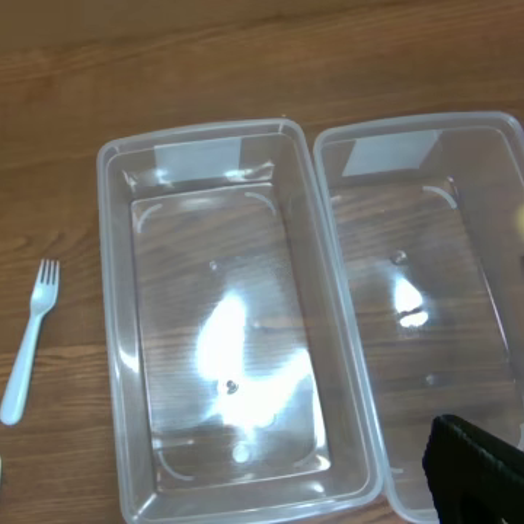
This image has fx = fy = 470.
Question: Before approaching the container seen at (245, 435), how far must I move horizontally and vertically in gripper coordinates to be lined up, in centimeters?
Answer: The gripper should go 4.2 cm right and 25.8 cm down.

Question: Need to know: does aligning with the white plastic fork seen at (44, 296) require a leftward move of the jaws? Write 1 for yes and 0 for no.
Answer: 1

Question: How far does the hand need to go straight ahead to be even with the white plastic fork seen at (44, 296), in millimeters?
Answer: About 341 mm along the axis.

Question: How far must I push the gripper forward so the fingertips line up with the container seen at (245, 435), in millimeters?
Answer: Roughly 246 mm ahead of the tips.

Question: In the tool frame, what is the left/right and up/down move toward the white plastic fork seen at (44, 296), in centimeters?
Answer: Shift 15.6 cm left and 16.7 cm down.

